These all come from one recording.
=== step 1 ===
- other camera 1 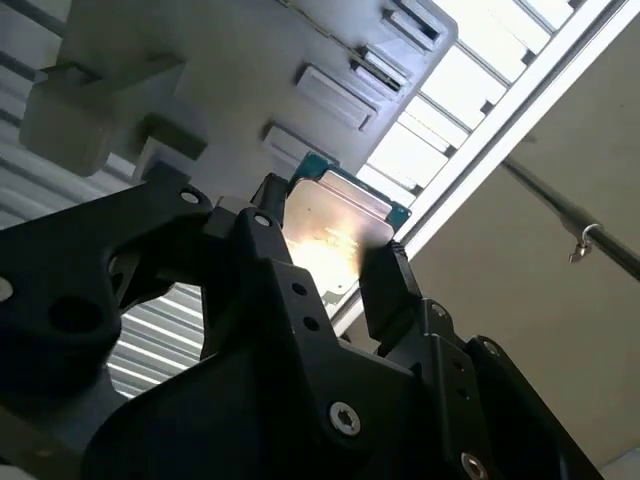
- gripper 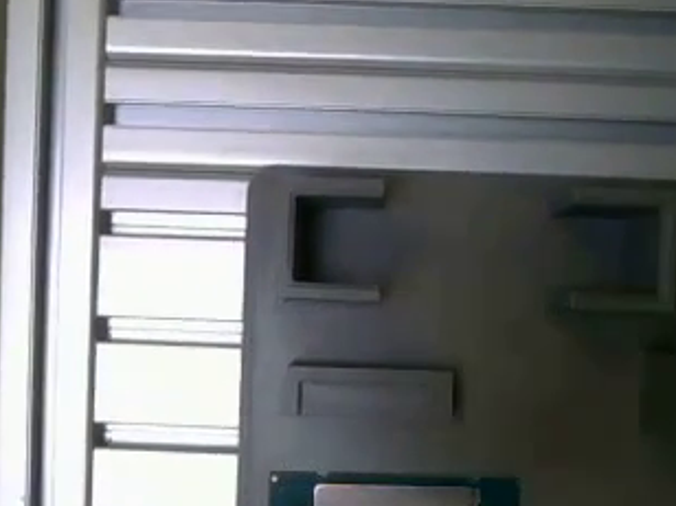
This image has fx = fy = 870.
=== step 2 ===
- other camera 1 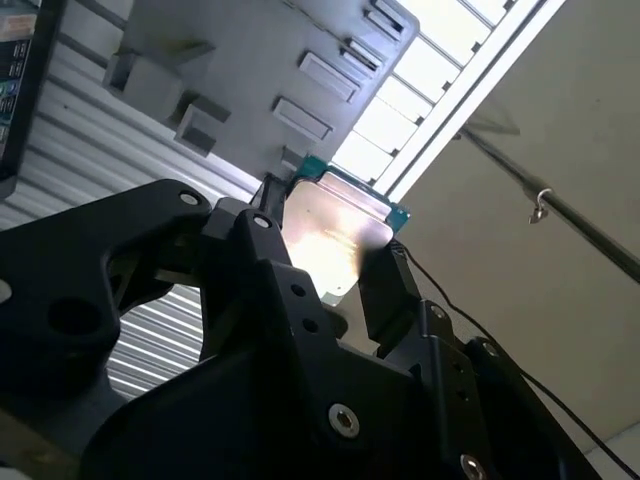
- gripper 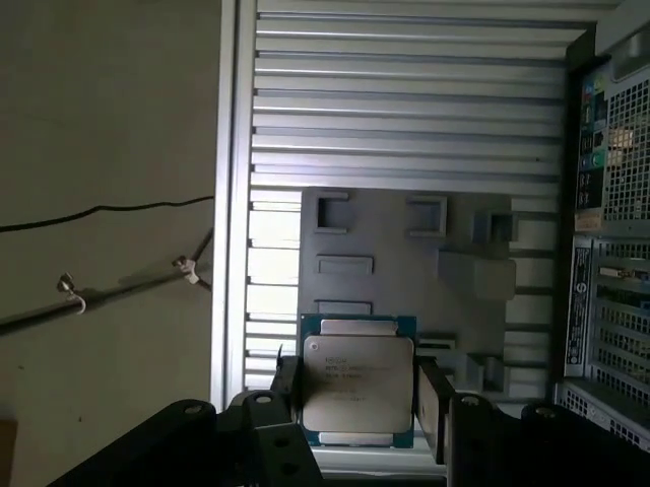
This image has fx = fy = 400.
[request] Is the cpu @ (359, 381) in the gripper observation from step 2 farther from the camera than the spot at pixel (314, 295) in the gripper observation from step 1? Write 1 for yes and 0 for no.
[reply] 0
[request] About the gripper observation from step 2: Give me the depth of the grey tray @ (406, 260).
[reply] 41.8 centimetres
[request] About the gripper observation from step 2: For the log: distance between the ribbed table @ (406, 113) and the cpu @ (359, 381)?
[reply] 33.4 centimetres
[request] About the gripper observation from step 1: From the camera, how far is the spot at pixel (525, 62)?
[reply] 32.4 centimetres
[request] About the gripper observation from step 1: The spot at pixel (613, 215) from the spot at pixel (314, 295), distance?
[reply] 10.9 centimetres
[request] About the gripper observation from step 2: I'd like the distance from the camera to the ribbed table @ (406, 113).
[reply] 41.8 centimetres
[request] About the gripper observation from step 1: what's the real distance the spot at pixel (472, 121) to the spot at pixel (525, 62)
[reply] 2.9 centimetres
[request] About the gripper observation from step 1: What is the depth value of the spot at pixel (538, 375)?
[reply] 31.1 centimetres
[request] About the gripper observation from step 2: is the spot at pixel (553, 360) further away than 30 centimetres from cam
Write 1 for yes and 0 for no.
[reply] 1
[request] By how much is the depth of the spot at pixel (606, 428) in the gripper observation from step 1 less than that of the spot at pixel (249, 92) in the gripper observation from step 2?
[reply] 10.9 centimetres
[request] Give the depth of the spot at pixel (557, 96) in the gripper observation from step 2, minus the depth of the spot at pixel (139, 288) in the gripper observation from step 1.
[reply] 9.3 centimetres
